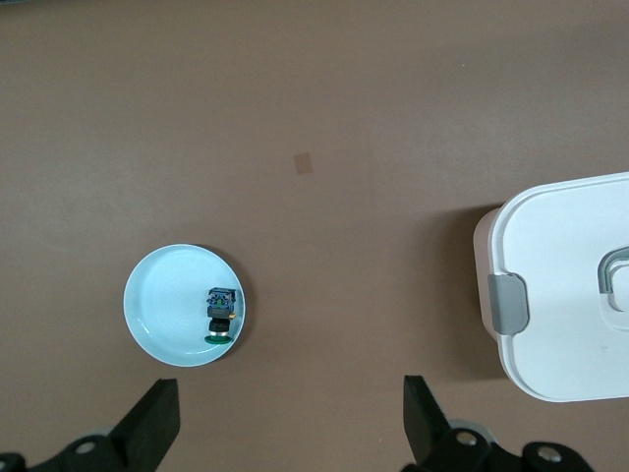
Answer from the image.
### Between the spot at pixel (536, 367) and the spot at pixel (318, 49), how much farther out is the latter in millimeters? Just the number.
142

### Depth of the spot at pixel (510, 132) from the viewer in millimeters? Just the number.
535

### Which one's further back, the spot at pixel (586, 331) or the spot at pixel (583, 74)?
spot at pixel (583, 74)

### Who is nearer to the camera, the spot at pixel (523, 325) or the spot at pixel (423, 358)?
spot at pixel (523, 325)

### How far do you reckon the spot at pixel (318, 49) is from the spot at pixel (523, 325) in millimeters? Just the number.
446

